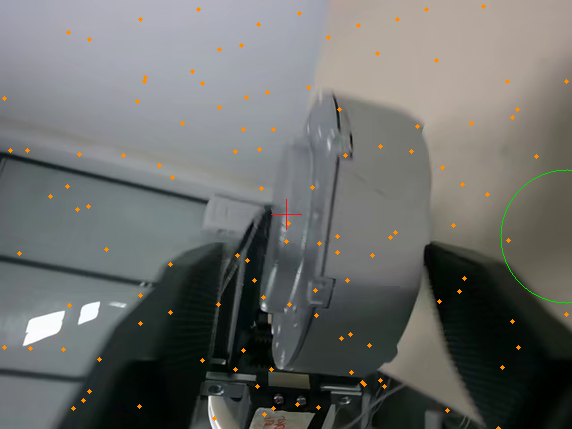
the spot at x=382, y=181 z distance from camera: 84 mm
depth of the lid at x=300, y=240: 96 mm
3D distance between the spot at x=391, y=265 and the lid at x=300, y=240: 25 mm
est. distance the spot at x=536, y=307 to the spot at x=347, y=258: 37 mm
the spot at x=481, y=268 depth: 75 mm
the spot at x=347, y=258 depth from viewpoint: 80 mm
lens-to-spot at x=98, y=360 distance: 62 mm
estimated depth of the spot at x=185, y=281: 75 mm
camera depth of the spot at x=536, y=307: 67 mm
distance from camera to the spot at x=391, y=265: 83 mm
